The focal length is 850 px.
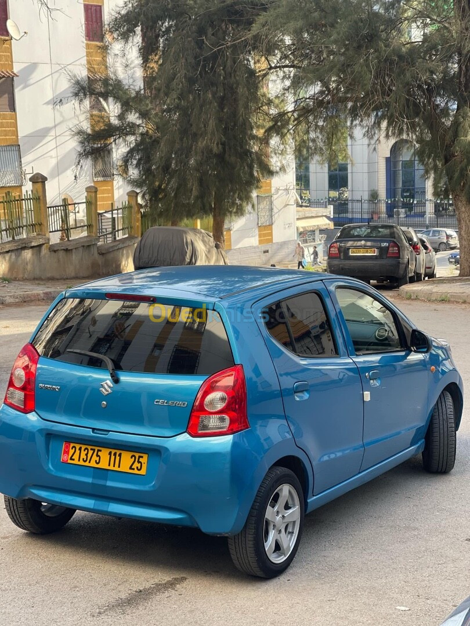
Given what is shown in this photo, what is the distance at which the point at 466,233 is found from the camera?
2027cm

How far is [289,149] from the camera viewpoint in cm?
2600

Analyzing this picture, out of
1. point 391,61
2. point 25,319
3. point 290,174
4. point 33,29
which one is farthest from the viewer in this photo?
point 290,174

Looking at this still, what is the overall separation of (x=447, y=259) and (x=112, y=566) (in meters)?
48.0

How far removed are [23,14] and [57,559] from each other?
31.3 m

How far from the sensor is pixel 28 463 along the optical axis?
4383 mm

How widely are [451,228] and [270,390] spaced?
7040cm

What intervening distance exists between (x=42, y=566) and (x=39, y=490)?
1.34 feet

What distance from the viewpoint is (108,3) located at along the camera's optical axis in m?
34.8

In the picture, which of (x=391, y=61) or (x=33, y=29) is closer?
(x=391, y=61)

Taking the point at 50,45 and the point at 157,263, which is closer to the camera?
the point at 157,263

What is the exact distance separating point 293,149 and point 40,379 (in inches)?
811

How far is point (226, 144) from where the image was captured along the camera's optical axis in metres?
23.3

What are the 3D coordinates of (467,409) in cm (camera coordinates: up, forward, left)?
(-90, 795, -218)

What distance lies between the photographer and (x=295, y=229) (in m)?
47.8

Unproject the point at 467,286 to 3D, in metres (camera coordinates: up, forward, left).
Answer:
(0.55, 17.75, -4.86)

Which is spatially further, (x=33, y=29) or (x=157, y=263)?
(x=33, y=29)

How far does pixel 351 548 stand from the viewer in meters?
4.70

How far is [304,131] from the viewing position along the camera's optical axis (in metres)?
23.4

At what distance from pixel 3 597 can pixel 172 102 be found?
20.0 m

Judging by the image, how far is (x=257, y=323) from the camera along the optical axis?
4332 millimetres

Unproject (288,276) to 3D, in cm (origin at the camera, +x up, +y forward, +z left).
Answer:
(22, 501, -32)

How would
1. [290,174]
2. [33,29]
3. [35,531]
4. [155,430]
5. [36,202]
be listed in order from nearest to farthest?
1. [155,430]
2. [35,531]
3. [36,202]
4. [33,29]
5. [290,174]
